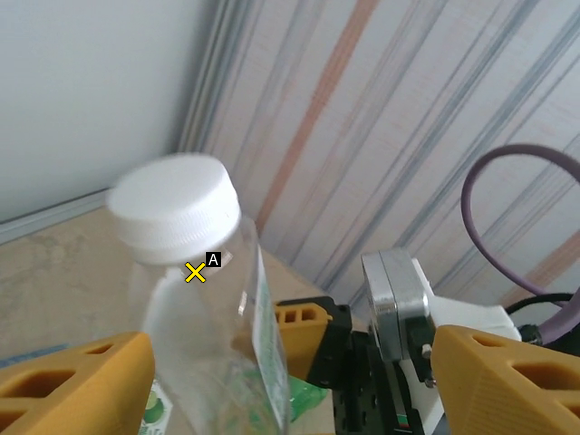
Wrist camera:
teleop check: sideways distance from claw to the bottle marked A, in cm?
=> 3.0 cm left
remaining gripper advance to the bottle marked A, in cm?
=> 2.5 cm
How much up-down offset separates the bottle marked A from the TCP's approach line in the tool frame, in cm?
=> 0.5 cm up
